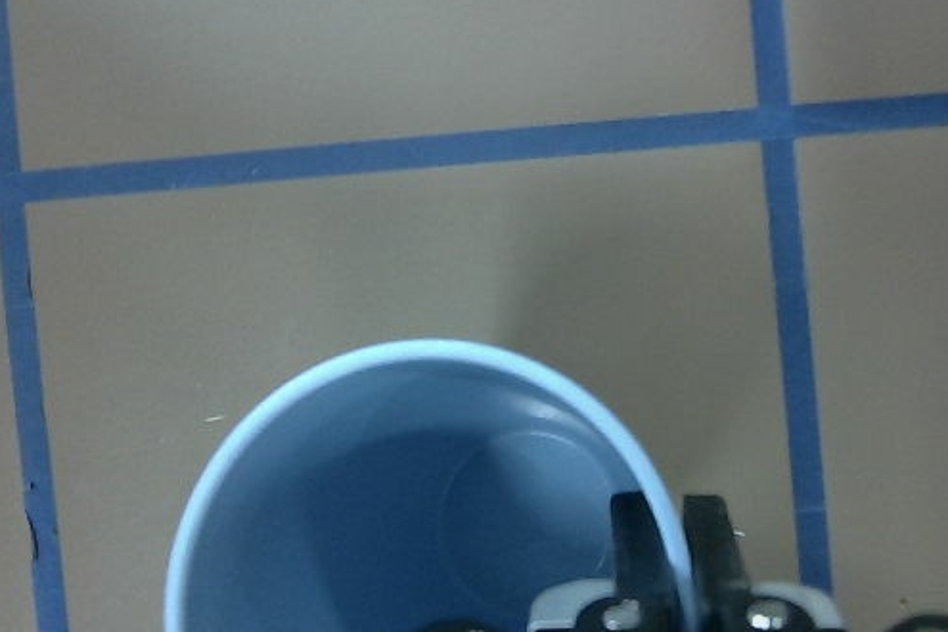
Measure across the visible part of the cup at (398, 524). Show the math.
Actual size ≈ 8.3 cm
Endpoints: (165, 576), (654, 469)
Size in the image = sqrt((654 - 165)^2 + (576 - 469)^2) = 501 px
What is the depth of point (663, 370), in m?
0.254
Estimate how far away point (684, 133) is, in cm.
25.2
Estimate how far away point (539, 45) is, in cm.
25.4
